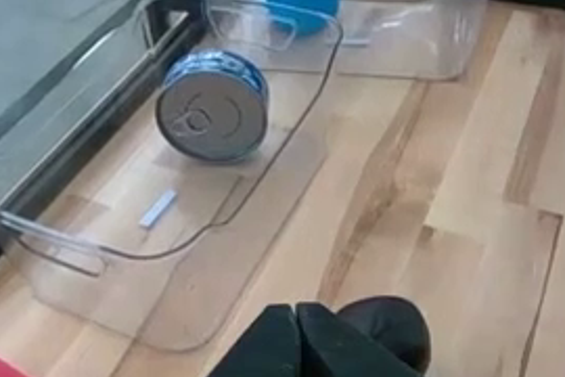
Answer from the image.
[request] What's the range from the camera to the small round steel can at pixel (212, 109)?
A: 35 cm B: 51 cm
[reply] B
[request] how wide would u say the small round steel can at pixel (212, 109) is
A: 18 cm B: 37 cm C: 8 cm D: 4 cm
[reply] C
